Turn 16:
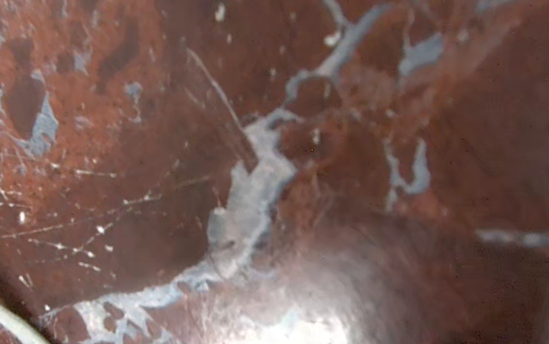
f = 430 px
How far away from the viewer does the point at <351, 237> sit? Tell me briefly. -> That's 3.7 inches.
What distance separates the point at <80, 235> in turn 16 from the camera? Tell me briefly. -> 4.6 inches, roughly.
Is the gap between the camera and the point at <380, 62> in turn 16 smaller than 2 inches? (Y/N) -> N
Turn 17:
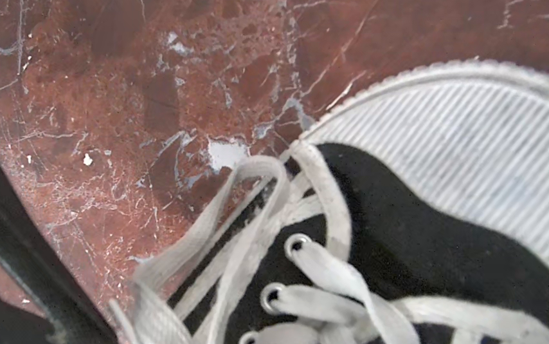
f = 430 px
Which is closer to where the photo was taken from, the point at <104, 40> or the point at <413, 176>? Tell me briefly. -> The nearer one is the point at <413, 176>.
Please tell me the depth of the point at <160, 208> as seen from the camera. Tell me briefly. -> The depth is 7.6 inches.
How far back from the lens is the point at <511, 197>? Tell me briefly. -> Roughly 4.8 inches from the viewpoint.
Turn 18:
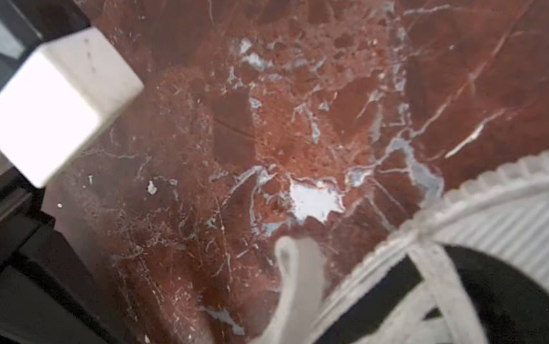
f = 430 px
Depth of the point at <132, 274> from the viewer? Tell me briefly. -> Roughly 7.7 inches.
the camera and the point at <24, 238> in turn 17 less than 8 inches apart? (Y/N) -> Y
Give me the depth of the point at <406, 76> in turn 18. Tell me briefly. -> Looks like 6.4 inches.
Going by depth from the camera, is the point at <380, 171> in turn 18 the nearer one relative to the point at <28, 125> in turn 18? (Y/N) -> N
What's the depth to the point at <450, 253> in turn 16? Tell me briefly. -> Roughly 3.6 inches.
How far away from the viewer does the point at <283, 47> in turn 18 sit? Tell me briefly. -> Somewhere near 7.3 inches.
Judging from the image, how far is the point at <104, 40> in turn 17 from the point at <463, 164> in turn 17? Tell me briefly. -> approx 7.6 inches
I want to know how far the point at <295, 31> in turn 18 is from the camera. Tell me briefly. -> About 7.2 inches.
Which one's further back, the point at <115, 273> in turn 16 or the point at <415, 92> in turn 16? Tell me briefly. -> The point at <115, 273> in turn 16 is deeper.
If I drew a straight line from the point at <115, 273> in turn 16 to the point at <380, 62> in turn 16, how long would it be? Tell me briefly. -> Straight line: 3.3 inches.
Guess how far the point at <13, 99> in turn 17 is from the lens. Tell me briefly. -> It's roughly 9.6 inches from the lens.
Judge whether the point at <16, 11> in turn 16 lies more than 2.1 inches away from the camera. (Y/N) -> Y
